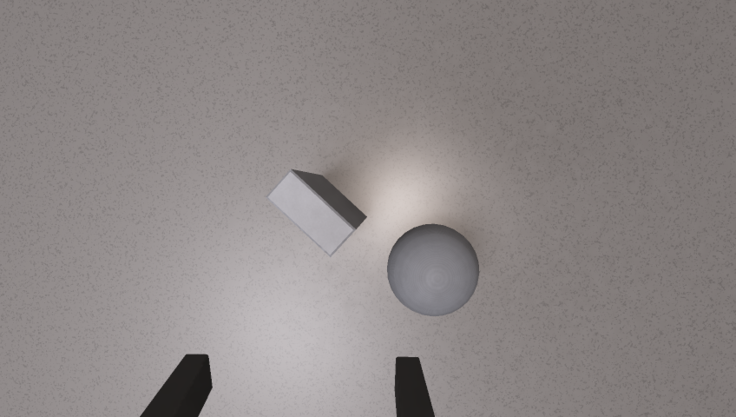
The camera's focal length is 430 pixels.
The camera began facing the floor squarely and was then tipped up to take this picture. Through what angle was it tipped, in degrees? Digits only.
4
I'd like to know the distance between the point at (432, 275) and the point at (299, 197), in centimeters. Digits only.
7.3
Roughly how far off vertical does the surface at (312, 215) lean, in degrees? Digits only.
90
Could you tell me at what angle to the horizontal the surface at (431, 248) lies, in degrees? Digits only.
37
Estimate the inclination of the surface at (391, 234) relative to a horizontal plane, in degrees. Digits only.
0
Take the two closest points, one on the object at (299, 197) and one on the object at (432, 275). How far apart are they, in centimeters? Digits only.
2.0
